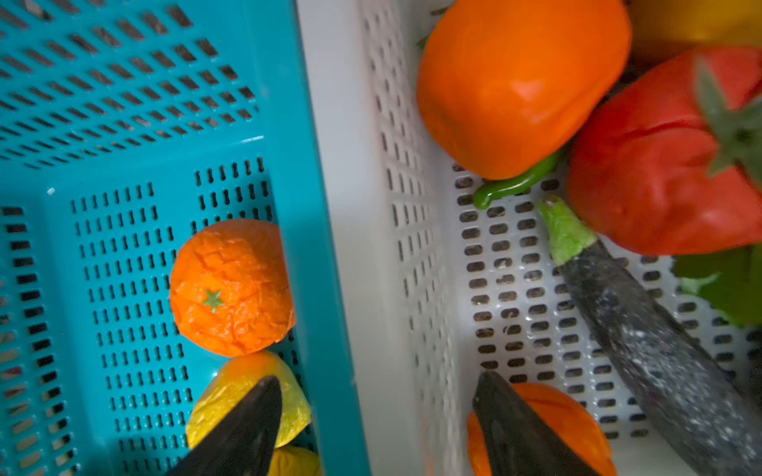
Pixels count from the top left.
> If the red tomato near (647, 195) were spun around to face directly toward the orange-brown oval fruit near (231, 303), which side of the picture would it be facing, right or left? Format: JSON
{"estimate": "left"}
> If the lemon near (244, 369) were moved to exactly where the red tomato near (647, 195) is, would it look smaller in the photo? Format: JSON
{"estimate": "no"}
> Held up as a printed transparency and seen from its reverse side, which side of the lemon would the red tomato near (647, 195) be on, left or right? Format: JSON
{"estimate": "left"}
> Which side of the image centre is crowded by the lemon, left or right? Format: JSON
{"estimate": "left"}
